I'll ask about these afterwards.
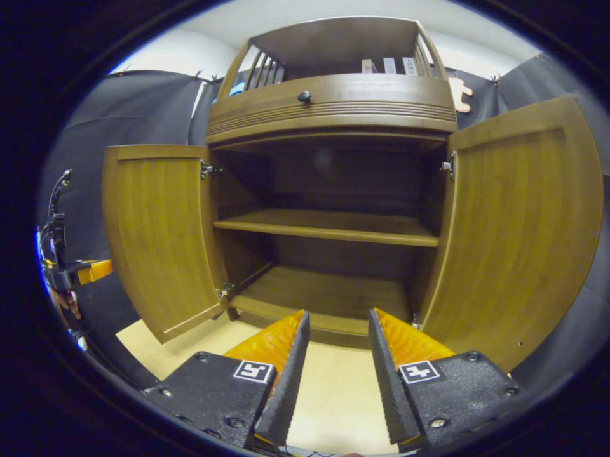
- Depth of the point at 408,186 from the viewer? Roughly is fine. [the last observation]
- 0.53 metres
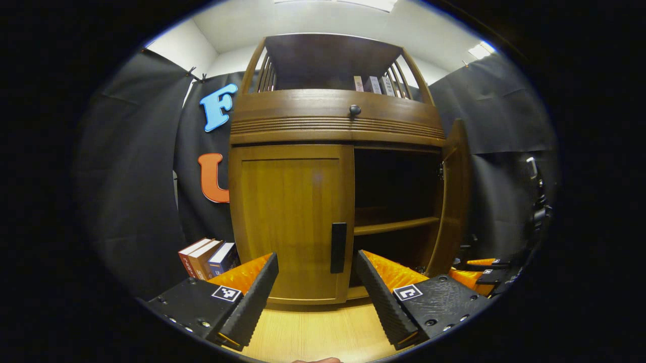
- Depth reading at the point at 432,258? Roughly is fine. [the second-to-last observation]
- 0.35 metres
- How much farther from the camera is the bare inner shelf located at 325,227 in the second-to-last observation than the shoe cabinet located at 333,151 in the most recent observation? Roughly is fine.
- 0.10 metres
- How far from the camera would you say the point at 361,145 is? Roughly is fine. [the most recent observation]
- 0.33 metres
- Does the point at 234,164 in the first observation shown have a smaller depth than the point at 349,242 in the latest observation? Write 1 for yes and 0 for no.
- 0
